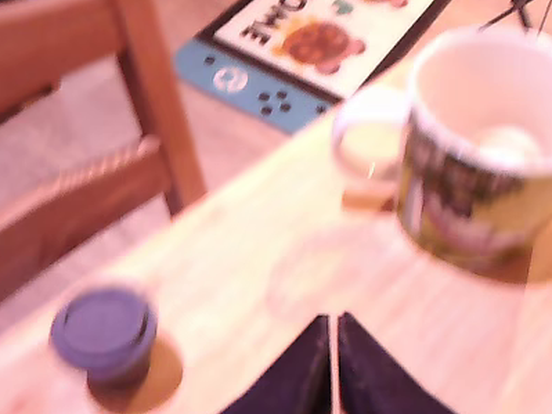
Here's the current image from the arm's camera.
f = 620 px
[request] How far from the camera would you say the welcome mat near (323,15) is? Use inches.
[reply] About 60.9 in
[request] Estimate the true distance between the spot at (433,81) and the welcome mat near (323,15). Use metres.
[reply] About 1.347 m
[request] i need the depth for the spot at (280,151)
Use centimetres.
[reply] About 33.1 cm
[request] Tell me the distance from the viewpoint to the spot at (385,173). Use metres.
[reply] About 0.291 m
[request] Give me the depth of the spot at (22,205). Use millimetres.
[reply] About 441 mm
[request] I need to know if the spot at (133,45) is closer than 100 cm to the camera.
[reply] Yes
